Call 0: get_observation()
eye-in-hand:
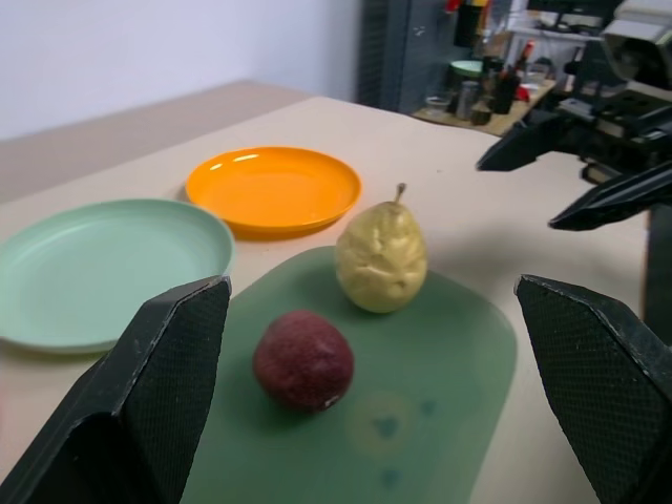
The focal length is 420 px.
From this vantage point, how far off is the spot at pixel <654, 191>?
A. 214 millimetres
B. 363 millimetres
A
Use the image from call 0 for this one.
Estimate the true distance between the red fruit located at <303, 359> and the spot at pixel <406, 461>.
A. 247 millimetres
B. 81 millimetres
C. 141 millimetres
B
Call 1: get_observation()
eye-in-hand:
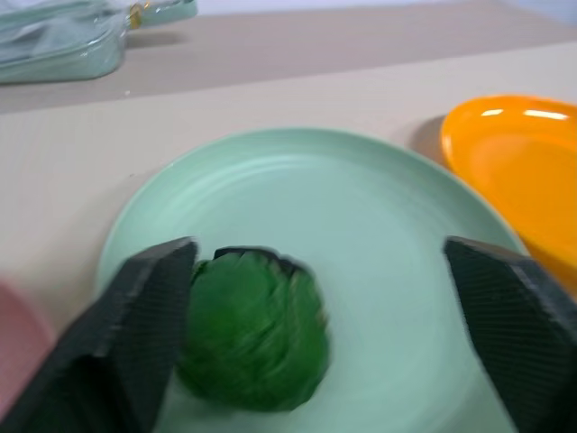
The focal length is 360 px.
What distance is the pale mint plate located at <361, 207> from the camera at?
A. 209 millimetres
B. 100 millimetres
A
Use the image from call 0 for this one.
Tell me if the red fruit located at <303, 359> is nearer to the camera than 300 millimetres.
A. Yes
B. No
A
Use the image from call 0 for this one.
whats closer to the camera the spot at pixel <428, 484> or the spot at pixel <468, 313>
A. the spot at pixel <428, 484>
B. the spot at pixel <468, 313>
A
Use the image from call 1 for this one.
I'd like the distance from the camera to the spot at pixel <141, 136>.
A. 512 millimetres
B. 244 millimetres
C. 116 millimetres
B
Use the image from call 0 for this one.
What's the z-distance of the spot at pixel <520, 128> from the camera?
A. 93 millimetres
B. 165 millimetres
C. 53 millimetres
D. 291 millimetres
D
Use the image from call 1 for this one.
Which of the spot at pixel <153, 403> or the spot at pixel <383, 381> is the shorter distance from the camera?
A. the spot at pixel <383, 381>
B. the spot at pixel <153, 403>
B
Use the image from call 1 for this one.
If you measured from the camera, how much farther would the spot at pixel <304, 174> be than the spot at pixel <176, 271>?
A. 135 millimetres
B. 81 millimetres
A
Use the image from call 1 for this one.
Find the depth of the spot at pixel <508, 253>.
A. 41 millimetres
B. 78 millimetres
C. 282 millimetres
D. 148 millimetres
B
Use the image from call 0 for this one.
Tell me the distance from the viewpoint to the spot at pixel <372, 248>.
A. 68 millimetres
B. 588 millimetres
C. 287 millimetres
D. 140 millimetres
C
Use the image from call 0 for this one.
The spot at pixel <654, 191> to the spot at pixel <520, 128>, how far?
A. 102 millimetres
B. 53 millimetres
A
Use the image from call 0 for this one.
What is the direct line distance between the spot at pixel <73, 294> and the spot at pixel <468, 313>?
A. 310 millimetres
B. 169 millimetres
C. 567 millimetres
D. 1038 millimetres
A
